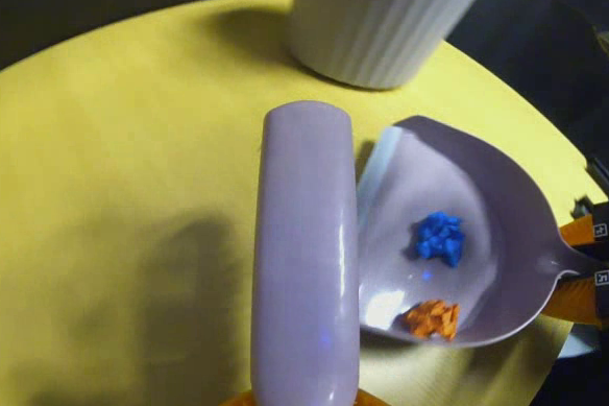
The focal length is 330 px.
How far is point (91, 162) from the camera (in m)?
0.233
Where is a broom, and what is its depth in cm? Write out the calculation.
Pixel: (305, 275)
Opposite edges: (251, 354), (358, 354)
Apparent size = 358 − 251 = 107 px
Real size ≈ 3.7 cm
Distance = focal length × real size / apparent size = 330 × 3.7 / 107 = 11.4 cm
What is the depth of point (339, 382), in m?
0.103
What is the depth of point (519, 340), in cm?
24.5
